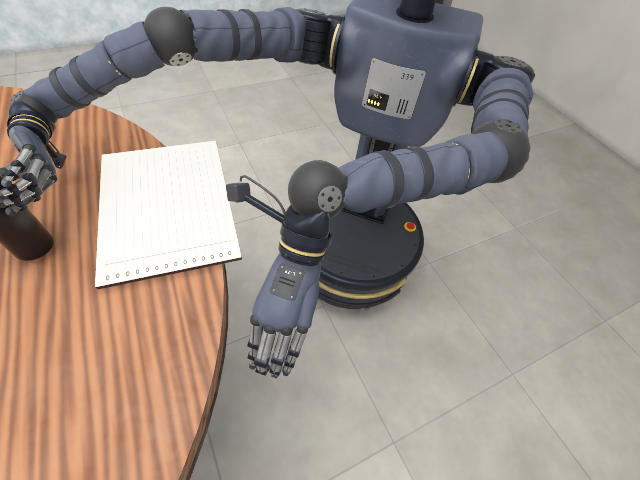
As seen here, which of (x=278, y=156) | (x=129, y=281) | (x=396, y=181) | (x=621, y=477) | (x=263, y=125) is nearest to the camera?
(x=396, y=181)

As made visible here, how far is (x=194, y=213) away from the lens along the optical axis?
29.55 inches

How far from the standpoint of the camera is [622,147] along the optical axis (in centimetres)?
225.0

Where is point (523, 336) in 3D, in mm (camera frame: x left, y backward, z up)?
(-841, -1478, -399)

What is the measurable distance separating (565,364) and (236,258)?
1426 mm

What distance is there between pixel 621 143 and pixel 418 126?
7.158 ft

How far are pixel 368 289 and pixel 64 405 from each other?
932mm

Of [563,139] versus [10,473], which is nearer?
[10,473]

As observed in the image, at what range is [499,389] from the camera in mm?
1341

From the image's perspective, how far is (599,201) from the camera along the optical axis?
2006 mm

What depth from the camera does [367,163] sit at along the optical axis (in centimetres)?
43.3

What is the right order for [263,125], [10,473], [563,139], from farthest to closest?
[563,139] > [263,125] > [10,473]

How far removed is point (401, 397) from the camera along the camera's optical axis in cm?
129.4

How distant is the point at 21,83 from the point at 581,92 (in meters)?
3.569

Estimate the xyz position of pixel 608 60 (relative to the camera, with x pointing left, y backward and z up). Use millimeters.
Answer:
(-1758, -2178, 1094)

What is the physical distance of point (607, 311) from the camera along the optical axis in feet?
5.195

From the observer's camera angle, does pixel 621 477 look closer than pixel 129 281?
No

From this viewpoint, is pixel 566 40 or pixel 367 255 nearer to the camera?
pixel 367 255

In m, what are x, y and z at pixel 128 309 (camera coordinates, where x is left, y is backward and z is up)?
(0.336, -0.626, -0.122)

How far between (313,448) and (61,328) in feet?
2.923

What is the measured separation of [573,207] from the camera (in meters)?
1.959

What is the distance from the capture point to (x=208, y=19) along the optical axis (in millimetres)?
656

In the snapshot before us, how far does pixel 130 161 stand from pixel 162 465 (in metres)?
0.632
